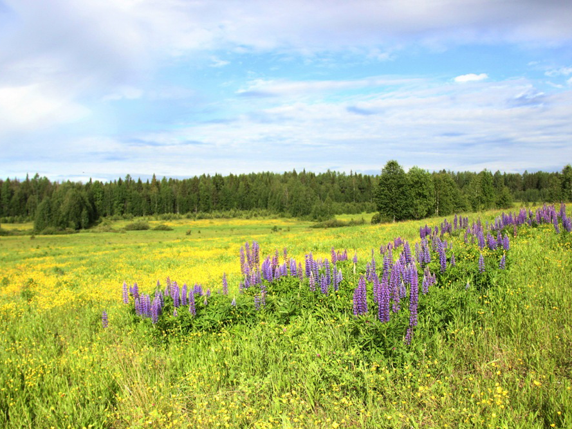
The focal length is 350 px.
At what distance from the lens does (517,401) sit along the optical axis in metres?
3.09

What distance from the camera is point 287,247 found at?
20.6m

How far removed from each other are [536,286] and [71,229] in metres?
87.8

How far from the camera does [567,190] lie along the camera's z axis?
5018 cm

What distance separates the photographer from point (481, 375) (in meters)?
3.58

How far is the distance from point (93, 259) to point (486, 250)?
86.5 feet

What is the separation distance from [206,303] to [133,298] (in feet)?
7.20

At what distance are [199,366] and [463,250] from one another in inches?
238

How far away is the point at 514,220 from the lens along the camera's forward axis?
36.2ft

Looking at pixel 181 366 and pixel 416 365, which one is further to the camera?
pixel 181 366

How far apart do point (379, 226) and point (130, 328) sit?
2344cm

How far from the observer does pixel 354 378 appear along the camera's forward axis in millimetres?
3652

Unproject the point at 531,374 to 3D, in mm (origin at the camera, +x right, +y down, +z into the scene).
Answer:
(2339, 1527, 3334)

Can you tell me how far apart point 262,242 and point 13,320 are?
18.8 metres

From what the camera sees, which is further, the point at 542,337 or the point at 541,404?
the point at 542,337

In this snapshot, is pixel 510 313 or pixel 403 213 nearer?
pixel 510 313

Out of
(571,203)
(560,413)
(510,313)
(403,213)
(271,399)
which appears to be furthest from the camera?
(403,213)

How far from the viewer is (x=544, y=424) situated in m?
2.89

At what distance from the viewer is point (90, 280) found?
53.9 feet

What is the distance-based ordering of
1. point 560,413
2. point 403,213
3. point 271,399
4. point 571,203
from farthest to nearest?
point 403,213 → point 571,203 → point 271,399 → point 560,413

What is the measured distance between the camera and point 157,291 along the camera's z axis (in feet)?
21.3

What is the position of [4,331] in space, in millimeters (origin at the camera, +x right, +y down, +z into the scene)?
(-6374, 2657, 7764)

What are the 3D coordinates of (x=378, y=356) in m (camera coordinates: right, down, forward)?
(1.04, 1.60, 3.91)
